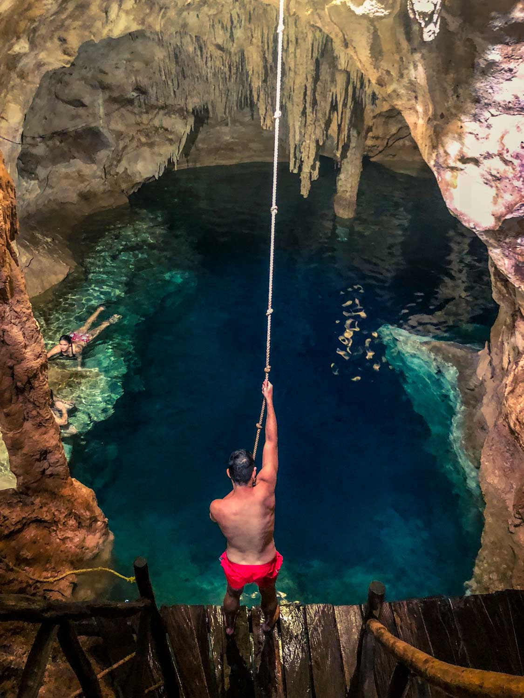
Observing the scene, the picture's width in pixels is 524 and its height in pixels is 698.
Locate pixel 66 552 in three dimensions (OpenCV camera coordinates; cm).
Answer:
(-176, 184, 439)

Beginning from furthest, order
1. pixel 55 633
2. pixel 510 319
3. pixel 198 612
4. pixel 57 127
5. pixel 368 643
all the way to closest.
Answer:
pixel 57 127, pixel 510 319, pixel 198 612, pixel 368 643, pixel 55 633

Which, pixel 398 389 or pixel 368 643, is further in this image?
pixel 398 389

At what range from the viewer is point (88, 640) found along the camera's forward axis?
130 inches

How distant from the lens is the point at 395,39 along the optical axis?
4.85 meters

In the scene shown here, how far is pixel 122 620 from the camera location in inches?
116

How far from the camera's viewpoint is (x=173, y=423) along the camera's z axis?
22.0 feet

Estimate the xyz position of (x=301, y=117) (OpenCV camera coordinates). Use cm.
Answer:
(73, -431, 902)

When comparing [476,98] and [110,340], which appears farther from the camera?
[110,340]

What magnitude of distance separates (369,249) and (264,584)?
29.7 ft

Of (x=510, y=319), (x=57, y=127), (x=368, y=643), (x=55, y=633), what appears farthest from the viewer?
(x=57, y=127)

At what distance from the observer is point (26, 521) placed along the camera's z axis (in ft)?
13.7

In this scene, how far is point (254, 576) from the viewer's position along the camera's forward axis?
3133 mm

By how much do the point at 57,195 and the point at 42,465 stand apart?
8.63m

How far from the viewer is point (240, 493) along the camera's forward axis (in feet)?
9.89

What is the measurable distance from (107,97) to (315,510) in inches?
404

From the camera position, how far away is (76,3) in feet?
18.5

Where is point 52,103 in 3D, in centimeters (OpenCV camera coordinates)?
(-435, -511, 1009)

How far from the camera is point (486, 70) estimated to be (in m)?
3.78

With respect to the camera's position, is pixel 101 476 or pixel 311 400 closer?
pixel 101 476

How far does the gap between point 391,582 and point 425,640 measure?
1676 mm

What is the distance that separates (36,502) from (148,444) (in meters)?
2.24

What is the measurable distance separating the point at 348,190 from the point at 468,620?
9.57 meters
